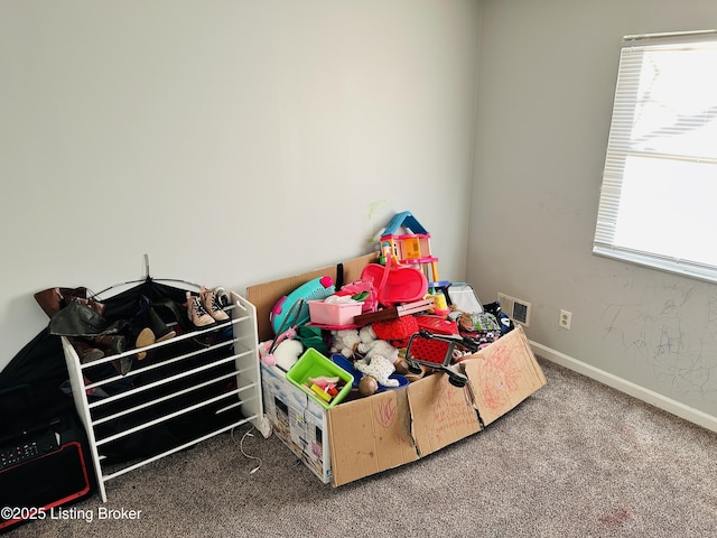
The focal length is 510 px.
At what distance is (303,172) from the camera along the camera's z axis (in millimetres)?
2525

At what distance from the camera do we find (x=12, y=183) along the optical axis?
1.81 meters

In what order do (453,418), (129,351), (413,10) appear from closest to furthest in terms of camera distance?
(129,351)
(453,418)
(413,10)

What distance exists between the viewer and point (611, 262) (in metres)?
2.61

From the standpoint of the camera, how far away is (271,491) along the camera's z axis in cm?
204

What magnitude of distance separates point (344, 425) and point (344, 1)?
1927mm

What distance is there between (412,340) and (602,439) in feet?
3.19

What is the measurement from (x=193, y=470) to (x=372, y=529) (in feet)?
2.61

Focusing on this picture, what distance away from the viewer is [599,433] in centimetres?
238

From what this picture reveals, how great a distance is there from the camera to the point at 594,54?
8.10 feet

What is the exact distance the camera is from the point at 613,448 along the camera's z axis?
7.47 feet

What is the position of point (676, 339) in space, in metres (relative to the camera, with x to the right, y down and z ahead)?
(1.51, 0.33, 2.44)

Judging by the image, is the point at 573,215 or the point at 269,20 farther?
the point at 573,215

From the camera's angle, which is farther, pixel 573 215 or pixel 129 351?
pixel 573 215

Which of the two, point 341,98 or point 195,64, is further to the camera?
point 341,98

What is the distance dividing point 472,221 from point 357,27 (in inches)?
54.6

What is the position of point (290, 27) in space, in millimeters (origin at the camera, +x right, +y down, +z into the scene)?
(-305, -1085, 2307)

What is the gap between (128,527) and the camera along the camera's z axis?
1884mm

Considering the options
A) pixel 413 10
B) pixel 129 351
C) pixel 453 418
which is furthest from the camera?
pixel 413 10

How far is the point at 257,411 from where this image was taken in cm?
236

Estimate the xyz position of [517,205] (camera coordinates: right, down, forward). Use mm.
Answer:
(924, -369, 2992)

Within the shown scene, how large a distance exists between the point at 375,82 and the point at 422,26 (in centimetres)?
43

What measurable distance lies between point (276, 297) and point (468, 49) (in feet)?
5.96
